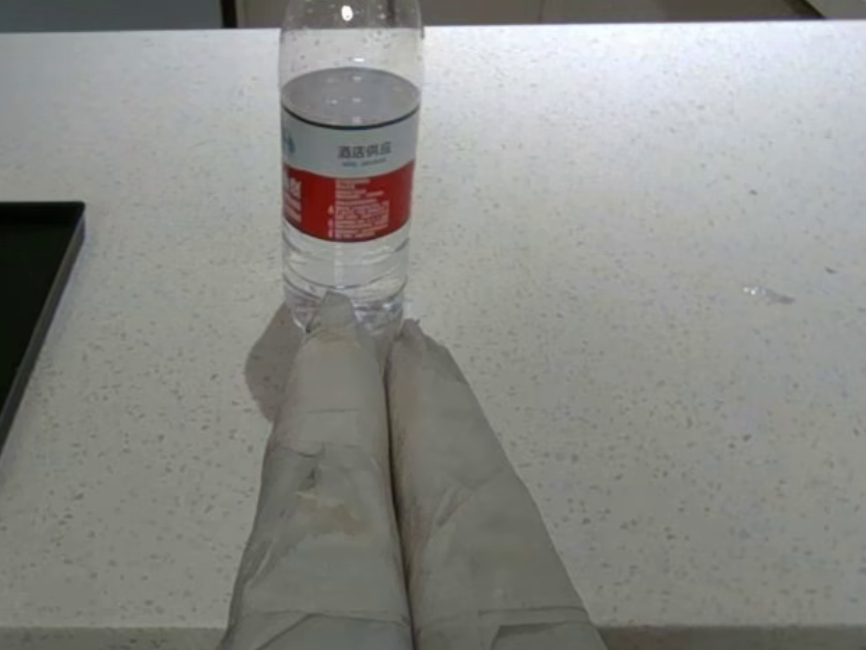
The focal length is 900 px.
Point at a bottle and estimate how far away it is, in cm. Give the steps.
Position in the image: (351, 31)
Endpoints: (282, 121), (418, 121)
Apparent span = 418 - 282 = 136 px
Real span ~ 6.0 cm
Depth = focal length * real span / apparent span = 900 * 6.0 / 136 = 39.7 cm
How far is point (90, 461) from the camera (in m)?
0.41
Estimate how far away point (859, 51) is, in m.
0.71
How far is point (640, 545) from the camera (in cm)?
37.3
